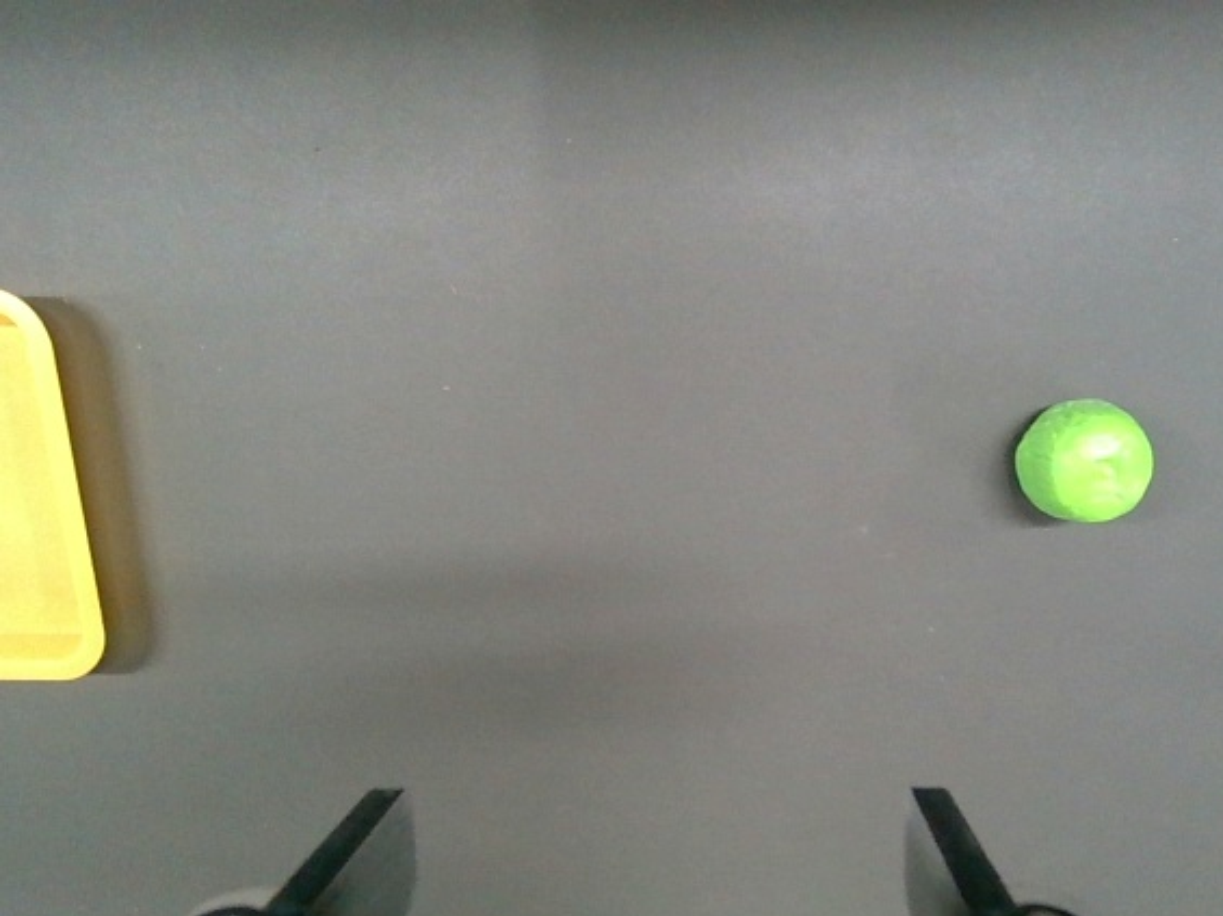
- Teleop here, how wide is the apple so I can set the jaws in mm? A rough figure will do.
- About 78 millimetres.
- Find the distance between the apple and the camera. I need it in mm. A rough figure will do.
- About 472 millimetres.
